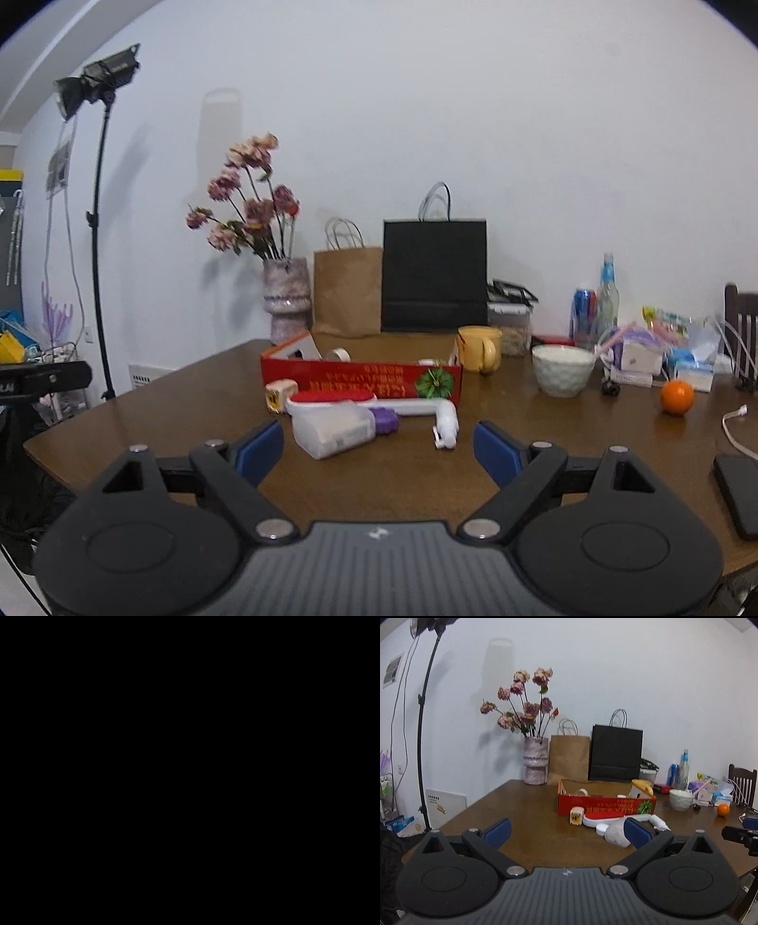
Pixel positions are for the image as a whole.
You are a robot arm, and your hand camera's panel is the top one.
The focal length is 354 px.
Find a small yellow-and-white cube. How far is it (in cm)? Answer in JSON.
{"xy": [277, 396], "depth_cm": 51.2}
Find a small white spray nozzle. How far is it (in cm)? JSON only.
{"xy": [445, 424], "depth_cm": 43.1}
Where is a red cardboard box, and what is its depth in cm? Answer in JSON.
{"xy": [360, 377], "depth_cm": 54.8}
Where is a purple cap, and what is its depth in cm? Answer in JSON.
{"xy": [385, 421], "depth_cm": 45.0}
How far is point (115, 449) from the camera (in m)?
0.37
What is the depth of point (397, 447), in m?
0.42
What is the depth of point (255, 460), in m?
0.10
